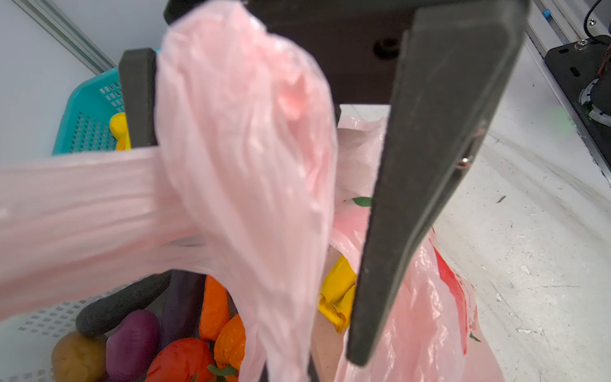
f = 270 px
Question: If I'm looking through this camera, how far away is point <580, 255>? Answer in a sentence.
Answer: From where the picture was taken, point <580, 255> is about 29.8 centimetres away.

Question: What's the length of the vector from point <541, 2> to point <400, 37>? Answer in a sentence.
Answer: Going straight from point <541, 2> to point <400, 37> covers 54.7 centimetres.

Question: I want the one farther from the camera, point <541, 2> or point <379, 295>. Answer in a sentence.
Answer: Comparing point <541, 2> with point <379, 295>, the object at greater depth is point <541, 2>.

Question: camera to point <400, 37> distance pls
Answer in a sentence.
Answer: The distance from the camera to point <400, 37> is 6.8 centimetres.

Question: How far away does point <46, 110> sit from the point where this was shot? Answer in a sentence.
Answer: The camera's distance to point <46, 110> comes out to 43.9 centimetres.

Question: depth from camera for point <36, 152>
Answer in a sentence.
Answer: In camera coordinates, point <36, 152> has a depth of 41.1 centimetres.

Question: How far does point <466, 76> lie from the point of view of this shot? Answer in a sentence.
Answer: From the lens, point <466, 76> is about 5.7 centimetres away.

